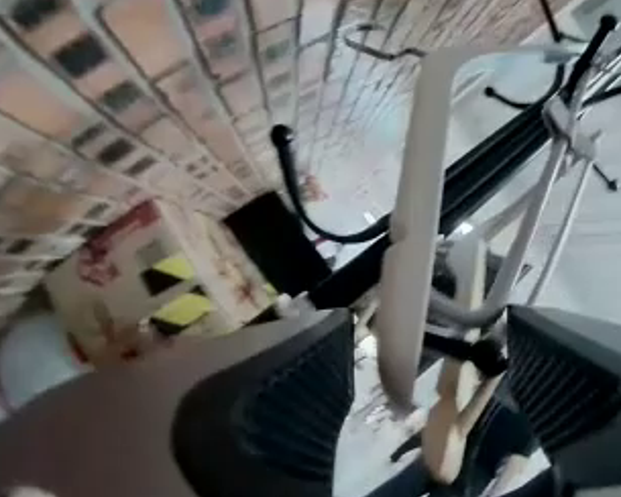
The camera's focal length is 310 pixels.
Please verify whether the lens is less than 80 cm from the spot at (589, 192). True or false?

false

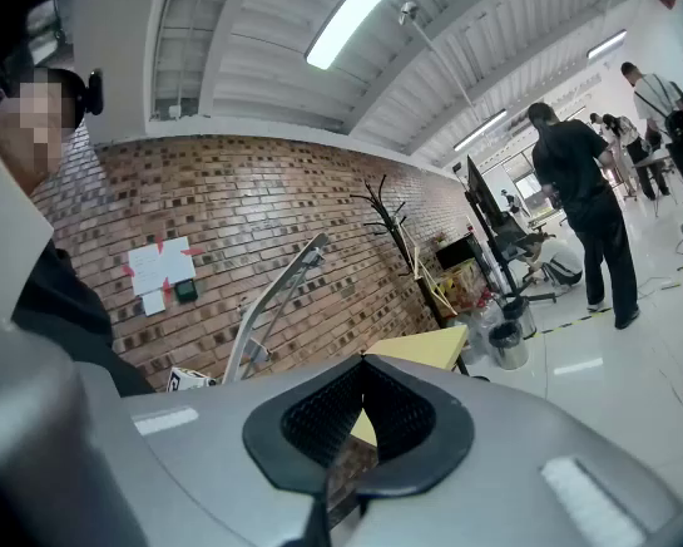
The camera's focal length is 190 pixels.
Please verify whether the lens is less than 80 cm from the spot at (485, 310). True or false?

false

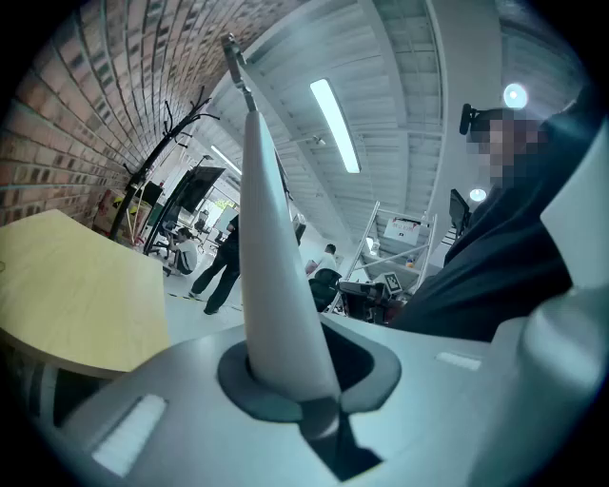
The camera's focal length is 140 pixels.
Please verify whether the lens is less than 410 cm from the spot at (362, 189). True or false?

true

